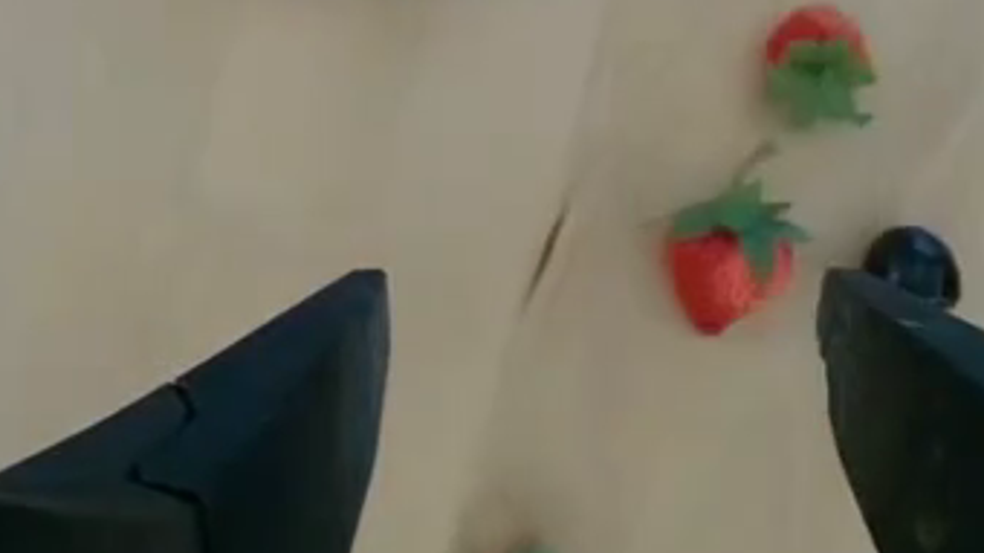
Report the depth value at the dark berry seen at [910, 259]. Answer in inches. 9.8 in.
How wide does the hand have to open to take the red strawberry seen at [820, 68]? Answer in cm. 2.7 cm.
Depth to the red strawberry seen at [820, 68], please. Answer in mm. 252 mm.
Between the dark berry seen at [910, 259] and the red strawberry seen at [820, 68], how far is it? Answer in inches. 2.2 in.
